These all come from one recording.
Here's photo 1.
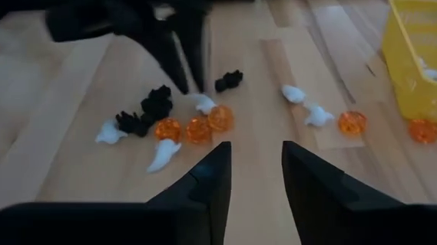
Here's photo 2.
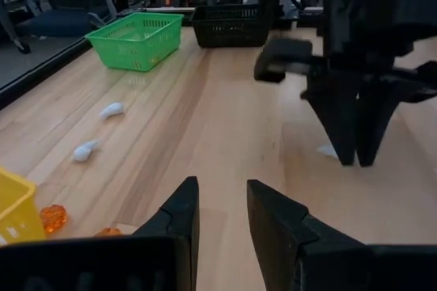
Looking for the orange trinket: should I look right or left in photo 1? Right
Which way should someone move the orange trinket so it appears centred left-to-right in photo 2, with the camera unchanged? Right
